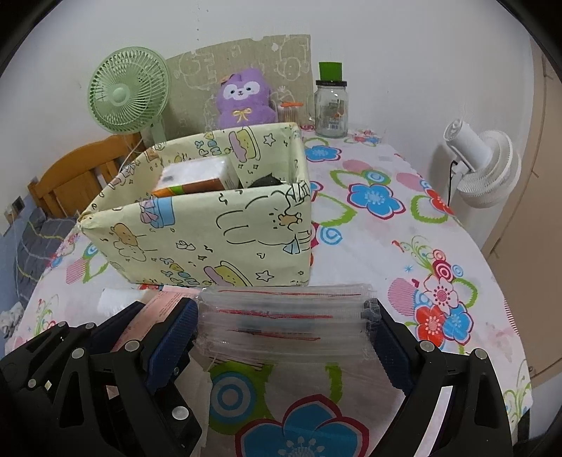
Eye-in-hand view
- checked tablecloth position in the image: Checked tablecloth not visible.
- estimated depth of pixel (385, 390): 11.1 centimetres.
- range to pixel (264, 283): 17.4 centimetres.
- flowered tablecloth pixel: (404, 246)
